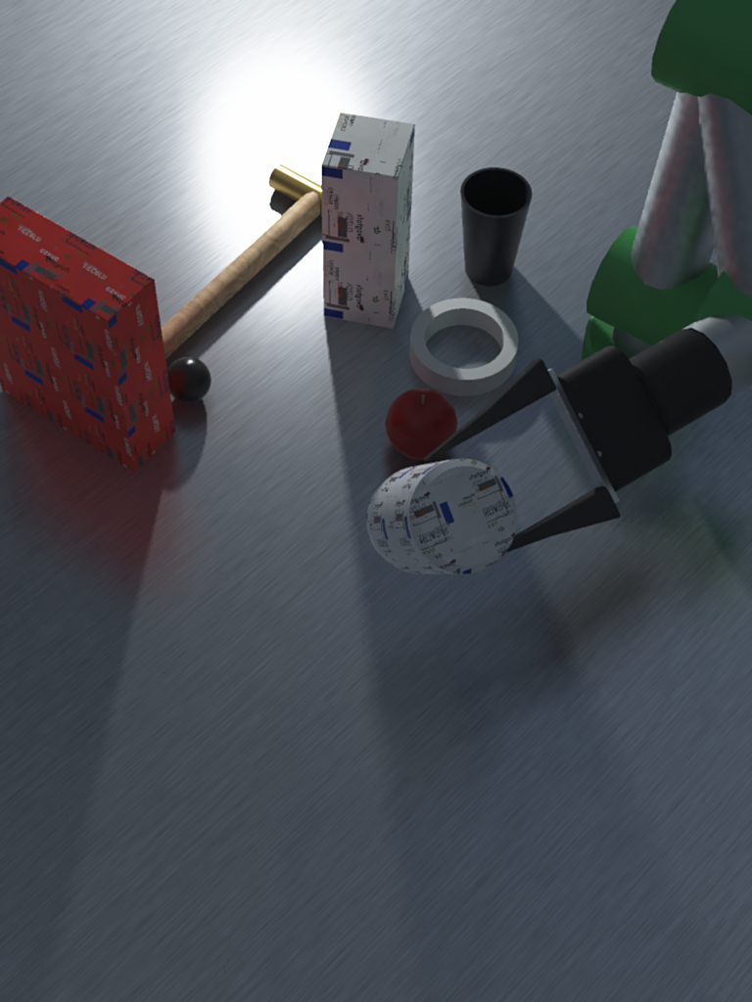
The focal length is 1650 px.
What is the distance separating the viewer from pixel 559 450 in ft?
5.004

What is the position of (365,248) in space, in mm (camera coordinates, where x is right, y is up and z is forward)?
(-9, 234, 1526)

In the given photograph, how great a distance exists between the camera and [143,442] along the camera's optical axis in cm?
148.9

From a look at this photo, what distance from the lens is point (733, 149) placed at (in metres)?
1.322

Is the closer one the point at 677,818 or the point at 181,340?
the point at 677,818

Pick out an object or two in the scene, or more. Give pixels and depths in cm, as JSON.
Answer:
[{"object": "ball", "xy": [189, 380], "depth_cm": 151.9}, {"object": "hammer", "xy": [250, 256], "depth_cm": 162.7}]

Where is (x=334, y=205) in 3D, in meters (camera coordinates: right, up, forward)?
(-0.038, 0.266, 1.491)

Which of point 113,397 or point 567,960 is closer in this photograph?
point 567,960

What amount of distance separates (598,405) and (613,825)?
33.3 centimetres

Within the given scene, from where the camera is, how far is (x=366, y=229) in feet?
4.941

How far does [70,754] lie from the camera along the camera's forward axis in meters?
1.339

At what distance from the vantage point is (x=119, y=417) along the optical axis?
1443 mm

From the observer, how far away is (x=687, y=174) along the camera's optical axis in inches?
54.41

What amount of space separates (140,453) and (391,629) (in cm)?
28.5

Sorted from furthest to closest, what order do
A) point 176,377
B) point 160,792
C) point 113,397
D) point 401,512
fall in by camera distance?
point 176,377 > point 113,397 > point 160,792 > point 401,512

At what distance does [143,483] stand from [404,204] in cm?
35.1

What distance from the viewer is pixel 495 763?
134.0 centimetres

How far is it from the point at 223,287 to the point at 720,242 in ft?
1.628
